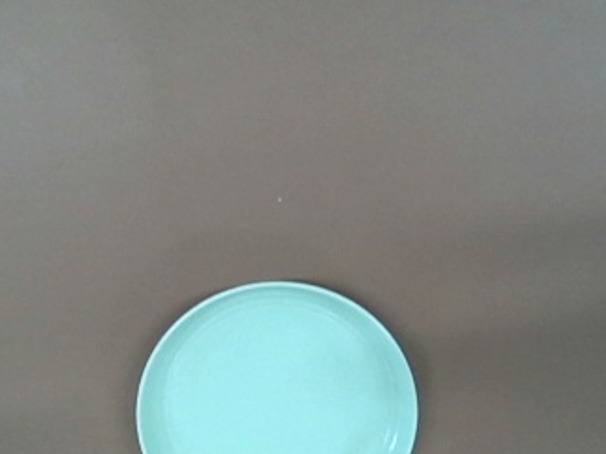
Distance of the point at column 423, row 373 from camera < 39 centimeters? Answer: no
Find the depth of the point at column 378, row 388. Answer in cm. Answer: 51.2 centimeters
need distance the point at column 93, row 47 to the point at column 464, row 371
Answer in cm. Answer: 34.2 centimeters
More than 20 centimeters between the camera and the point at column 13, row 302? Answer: yes
